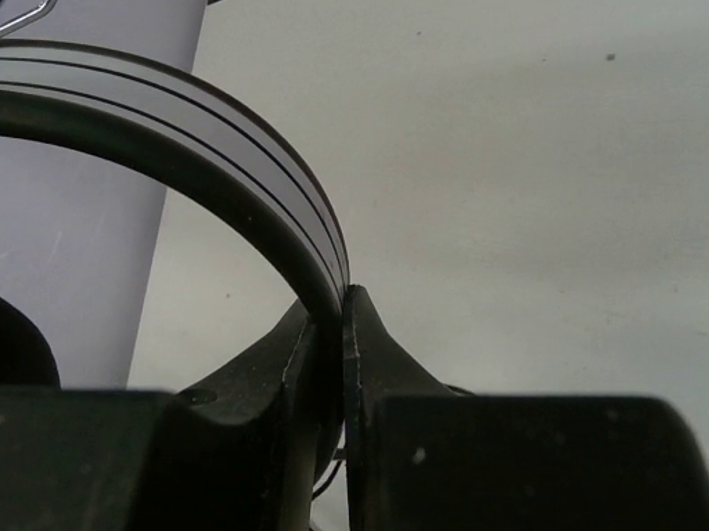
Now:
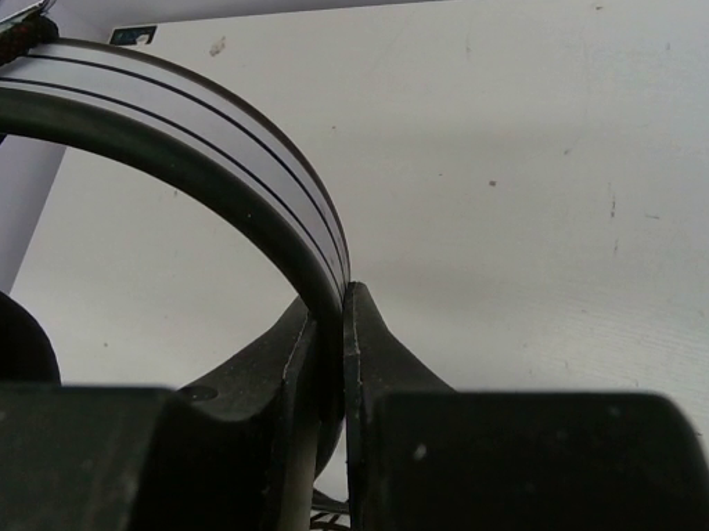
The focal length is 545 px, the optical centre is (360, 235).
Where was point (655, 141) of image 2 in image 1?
out of view
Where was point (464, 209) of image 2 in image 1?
[575, 98]
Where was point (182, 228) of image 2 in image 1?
hidden
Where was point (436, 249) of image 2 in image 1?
[544, 153]
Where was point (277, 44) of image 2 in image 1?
out of view
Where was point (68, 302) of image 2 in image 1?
[195, 258]
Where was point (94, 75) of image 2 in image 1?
moved
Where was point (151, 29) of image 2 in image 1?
out of view
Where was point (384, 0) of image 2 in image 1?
out of view
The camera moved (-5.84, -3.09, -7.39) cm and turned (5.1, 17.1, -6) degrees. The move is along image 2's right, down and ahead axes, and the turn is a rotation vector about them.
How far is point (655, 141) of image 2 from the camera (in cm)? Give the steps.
In image 1: out of view, so can't triangulate
Estimated depth ≈ 47.5 cm
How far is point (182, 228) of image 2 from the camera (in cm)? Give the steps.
In image 1: hidden, so can't triangulate
Estimated depth ≈ 70.3 cm
